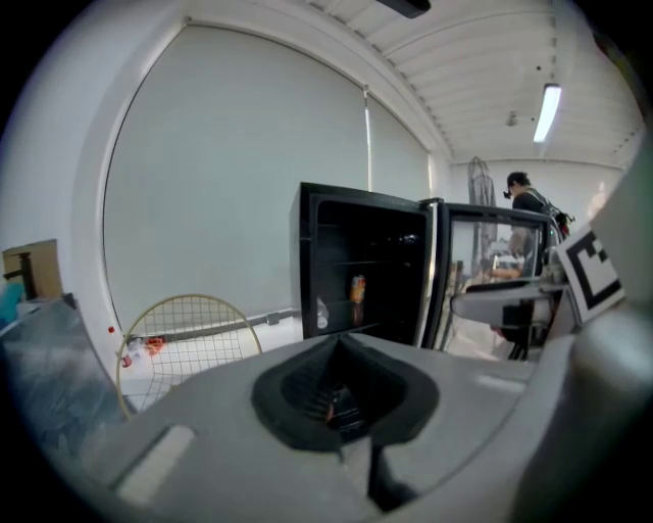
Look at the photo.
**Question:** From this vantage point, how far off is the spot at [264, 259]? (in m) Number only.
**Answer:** 0.835

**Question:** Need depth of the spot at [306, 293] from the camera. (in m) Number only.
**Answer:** 0.304

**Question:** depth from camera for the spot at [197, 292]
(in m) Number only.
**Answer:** 0.634

